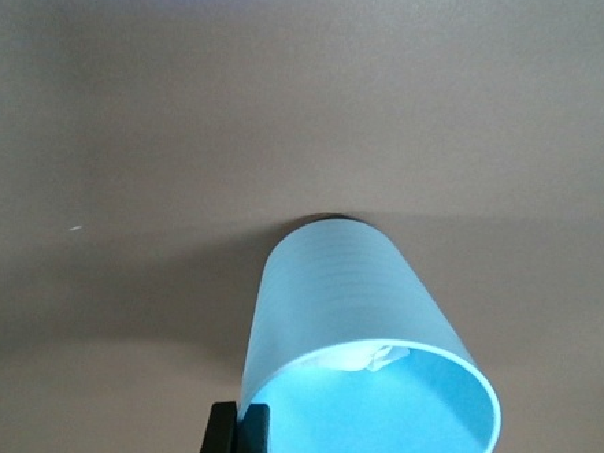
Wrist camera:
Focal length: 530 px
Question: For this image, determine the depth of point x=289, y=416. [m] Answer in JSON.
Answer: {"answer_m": 0.190}

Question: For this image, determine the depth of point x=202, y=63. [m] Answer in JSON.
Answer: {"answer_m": 0.180}

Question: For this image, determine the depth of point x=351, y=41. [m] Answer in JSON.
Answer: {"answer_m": 0.181}

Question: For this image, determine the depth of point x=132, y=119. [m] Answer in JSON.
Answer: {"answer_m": 0.186}

